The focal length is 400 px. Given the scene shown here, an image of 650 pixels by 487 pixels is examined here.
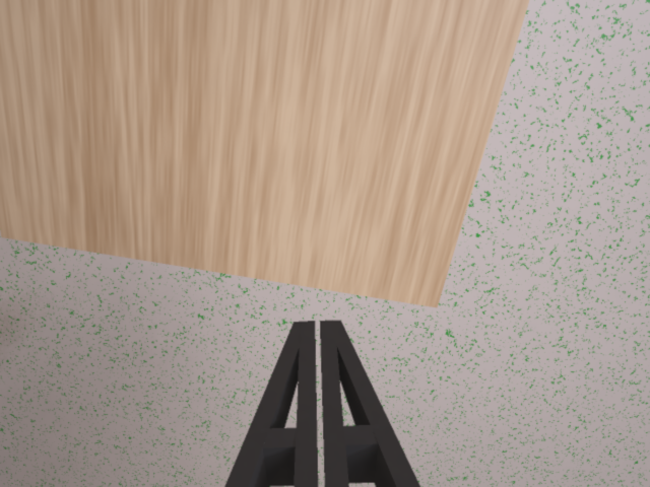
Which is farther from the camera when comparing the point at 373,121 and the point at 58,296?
the point at 58,296

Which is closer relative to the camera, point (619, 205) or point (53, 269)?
point (619, 205)

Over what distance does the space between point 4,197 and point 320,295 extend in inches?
8.96

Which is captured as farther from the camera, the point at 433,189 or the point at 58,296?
the point at 58,296

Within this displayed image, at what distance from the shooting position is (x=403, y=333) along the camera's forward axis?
30.3cm

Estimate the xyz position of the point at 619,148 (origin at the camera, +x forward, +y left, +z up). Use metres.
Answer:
(0.249, -0.181, 0.058)

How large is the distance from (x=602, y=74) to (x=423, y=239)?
14.0 cm

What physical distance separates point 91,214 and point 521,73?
28.9cm

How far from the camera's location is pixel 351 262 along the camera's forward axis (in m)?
0.284

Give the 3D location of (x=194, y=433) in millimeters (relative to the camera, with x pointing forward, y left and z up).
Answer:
(349, 112, -164)

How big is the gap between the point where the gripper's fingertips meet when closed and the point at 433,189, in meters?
0.197

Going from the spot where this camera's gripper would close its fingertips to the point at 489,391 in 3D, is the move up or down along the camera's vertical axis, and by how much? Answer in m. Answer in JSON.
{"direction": "down", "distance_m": 0.098}

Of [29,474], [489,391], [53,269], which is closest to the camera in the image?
[53,269]

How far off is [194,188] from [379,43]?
0.480ft

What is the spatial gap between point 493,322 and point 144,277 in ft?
0.842

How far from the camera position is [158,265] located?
0.291 metres

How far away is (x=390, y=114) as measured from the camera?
0.247 m

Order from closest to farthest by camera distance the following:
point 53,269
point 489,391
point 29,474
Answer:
point 53,269
point 489,391
point 29,474

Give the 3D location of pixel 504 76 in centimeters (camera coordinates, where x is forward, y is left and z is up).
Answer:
(23.7, -10.5, 9.8)

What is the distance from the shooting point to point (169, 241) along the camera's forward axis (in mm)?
284

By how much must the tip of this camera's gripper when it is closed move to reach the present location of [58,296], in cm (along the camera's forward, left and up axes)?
(21.8, 19.9, -2.1)

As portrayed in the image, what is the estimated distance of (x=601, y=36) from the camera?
0.227m

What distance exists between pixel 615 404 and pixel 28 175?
0.463m

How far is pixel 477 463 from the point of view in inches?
13.67

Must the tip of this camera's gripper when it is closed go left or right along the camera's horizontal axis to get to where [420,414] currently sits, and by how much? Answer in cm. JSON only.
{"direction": "right", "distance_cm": 8.0}

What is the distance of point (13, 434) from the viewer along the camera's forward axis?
0.359 meters

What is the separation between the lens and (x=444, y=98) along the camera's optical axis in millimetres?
242
